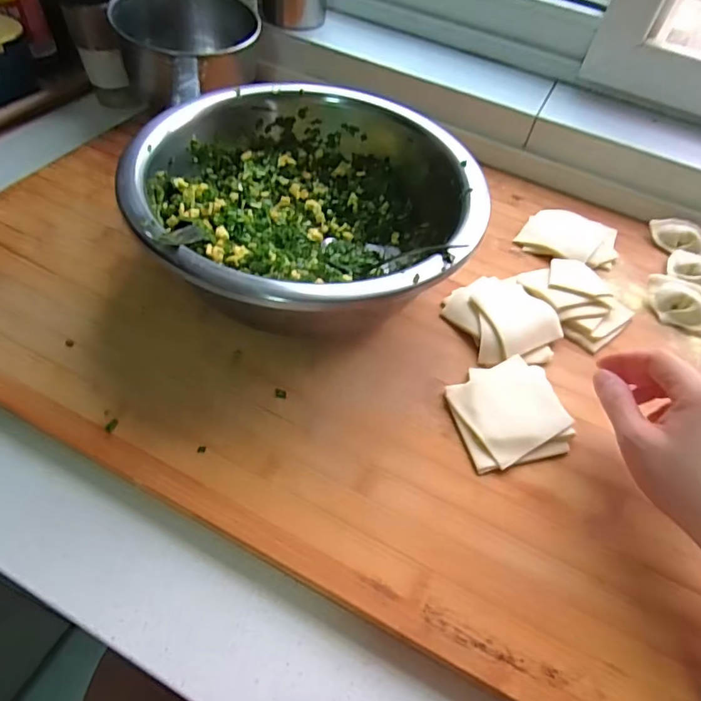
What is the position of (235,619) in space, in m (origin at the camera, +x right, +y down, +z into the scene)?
(-0.066, 0.155, 0.288)

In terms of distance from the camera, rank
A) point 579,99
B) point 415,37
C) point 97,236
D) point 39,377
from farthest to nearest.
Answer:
point 415,37 → point 579,99 → point 97,236 → point 39,377

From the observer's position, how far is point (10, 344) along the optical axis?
1.193 feet

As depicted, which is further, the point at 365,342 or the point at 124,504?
the point at 365,342

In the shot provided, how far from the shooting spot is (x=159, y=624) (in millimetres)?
284

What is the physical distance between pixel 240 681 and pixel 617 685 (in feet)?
0.667

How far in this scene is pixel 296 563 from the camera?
29.6 cm

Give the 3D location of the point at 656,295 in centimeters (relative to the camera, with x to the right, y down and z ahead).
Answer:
(27.9, -5.0, 45.7)

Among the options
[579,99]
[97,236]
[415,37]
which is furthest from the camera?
[415,37]

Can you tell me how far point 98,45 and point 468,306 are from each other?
530mm

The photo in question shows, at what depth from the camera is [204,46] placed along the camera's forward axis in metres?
0.593

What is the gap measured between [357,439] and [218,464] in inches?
3.70

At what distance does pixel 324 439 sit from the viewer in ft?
1.139

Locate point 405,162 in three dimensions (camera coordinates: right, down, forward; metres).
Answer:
(0.049, -0.169, 0.452)

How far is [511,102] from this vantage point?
57.5 cm

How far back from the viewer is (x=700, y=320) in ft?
1.452

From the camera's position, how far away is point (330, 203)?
469mm

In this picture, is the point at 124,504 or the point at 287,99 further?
the point at 287,99

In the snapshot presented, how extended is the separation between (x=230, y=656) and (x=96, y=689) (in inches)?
14.39

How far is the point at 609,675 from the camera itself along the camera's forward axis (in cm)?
27.4

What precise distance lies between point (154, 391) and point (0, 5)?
54.0cm

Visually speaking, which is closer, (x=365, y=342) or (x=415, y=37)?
(x=365, y=342)

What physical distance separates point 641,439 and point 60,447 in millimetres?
361
